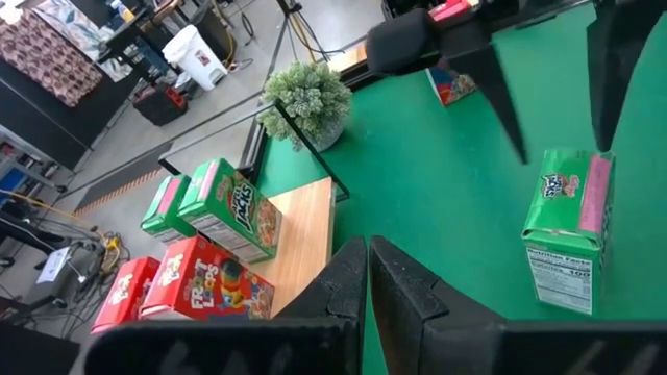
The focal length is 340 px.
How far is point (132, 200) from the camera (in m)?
3.028
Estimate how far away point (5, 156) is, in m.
3.758
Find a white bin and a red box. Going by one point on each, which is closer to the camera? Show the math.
White bin: pixel (186, 51), depth ≈ 344.7 cm
Red box: pixel (204, 290), depth ≈ 30.2 cm
Depths: 30.2 < 344.7
Closer to the camera: red box
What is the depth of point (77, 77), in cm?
484.4
